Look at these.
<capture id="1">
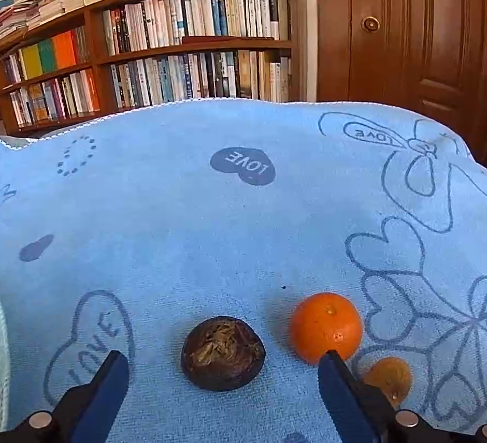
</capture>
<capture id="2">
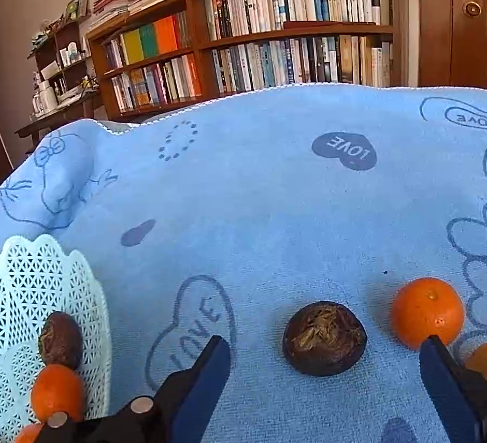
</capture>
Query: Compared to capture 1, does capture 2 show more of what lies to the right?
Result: no
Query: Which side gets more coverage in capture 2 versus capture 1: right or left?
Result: left
